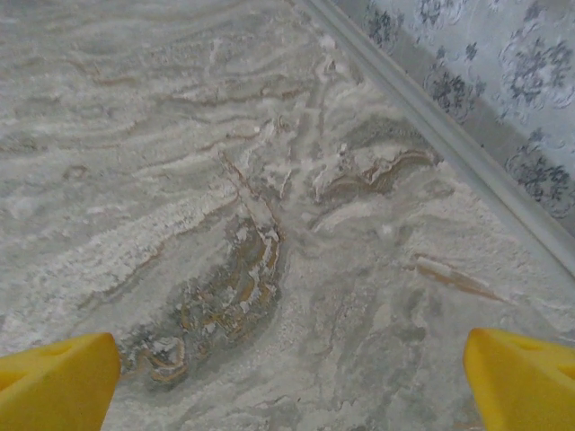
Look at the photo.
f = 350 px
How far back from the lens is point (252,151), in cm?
Depth: 24.4cm.
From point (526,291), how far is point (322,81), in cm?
Roughly 20.7cm in a straight line.
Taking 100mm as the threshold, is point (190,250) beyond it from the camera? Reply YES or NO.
YES.
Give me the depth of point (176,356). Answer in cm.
Maybe 17.2cm.
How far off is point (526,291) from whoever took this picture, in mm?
Approximately 197mm.
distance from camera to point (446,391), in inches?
6.6in from the camera.
